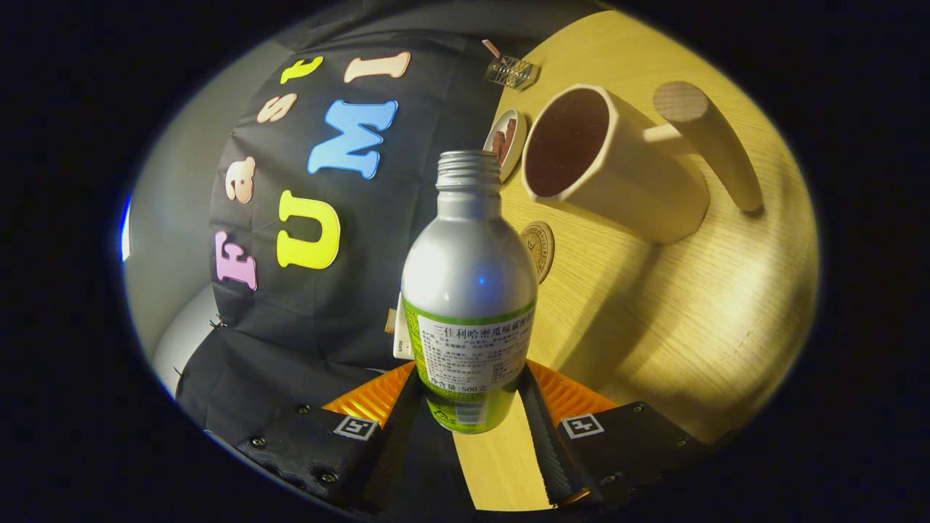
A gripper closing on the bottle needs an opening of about 0.056 meters.
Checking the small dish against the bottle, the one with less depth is the bottle.
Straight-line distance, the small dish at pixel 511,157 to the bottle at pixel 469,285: 0.408 meters.
